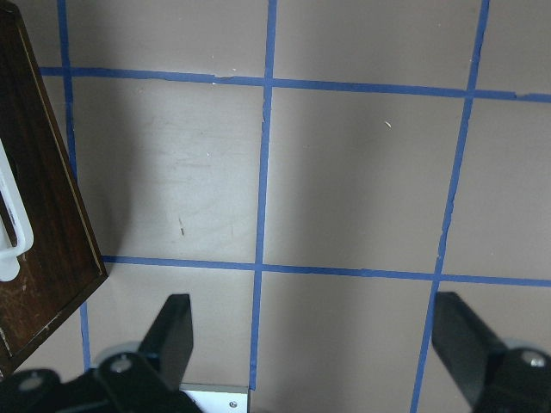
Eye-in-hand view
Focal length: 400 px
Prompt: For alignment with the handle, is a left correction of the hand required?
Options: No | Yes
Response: Yes

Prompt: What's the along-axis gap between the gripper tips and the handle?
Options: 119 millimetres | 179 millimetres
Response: 179 millimetres

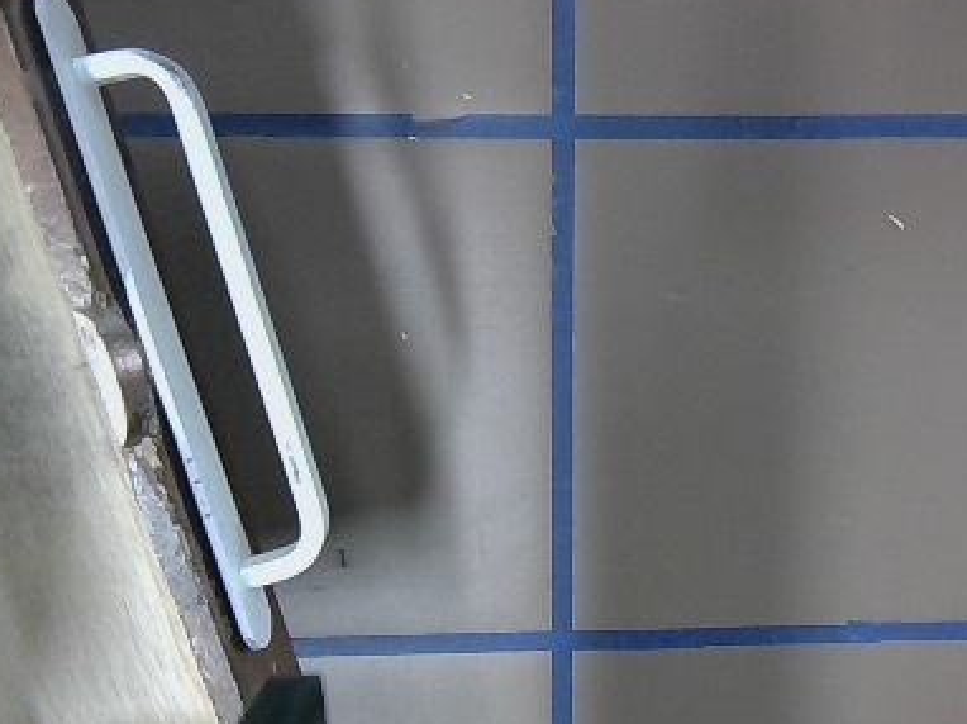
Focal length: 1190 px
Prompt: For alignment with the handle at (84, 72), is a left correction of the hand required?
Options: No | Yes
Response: Yes

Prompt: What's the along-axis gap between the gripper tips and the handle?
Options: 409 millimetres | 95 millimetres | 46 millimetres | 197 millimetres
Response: 197 millimetres

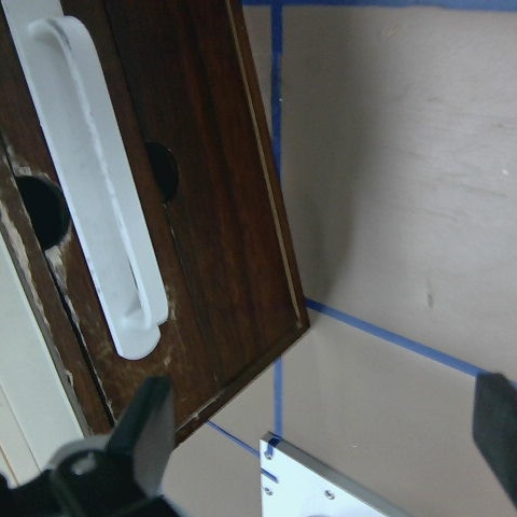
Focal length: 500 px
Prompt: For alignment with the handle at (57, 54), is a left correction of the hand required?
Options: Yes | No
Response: Yes

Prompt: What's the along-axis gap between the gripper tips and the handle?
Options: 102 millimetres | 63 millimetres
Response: 102 millimetres

